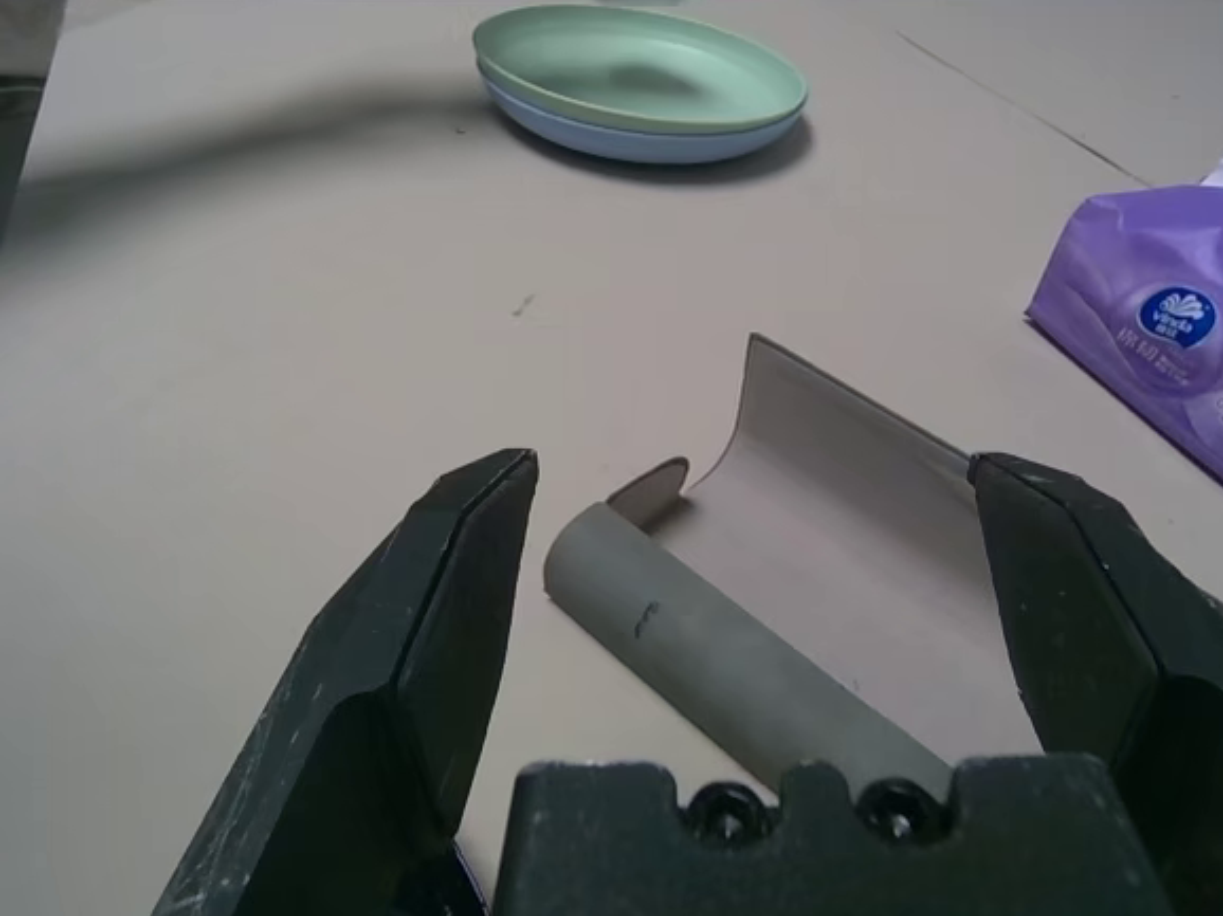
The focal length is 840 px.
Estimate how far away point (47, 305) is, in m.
0.297
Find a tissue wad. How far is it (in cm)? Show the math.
Position in the image: (1200, 297)
Edges: (1191, 187), (1191, 453)
Apparent size = 453 - 187 = 266 px
Actual size ≈ 10.2 cm
Distance from the camera = focal length · actual size / apparent size = 840 · 10.2 / 266 = 32.2 cm
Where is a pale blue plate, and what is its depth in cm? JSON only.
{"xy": [631, 147], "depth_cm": 41.3}
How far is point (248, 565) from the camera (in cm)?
22.7
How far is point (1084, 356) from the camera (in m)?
0.337
